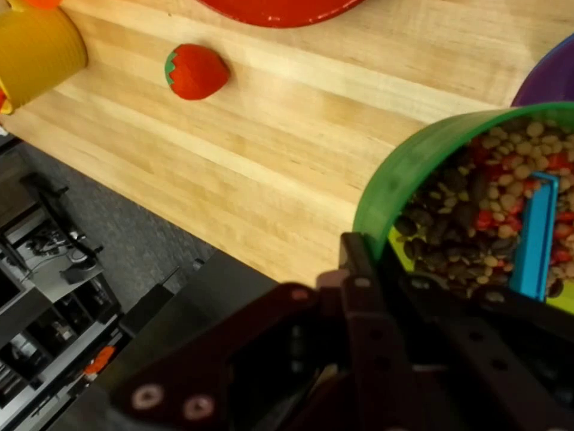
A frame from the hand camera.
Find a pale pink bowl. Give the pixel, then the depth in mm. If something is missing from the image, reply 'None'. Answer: None
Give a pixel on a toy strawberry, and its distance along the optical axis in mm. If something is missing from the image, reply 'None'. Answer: (198, 72), 351mm
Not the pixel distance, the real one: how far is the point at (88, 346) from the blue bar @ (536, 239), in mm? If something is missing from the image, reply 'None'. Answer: about 5394mm
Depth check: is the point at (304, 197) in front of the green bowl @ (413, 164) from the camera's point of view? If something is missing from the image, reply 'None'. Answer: nope
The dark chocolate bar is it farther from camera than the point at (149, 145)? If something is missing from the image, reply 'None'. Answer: None
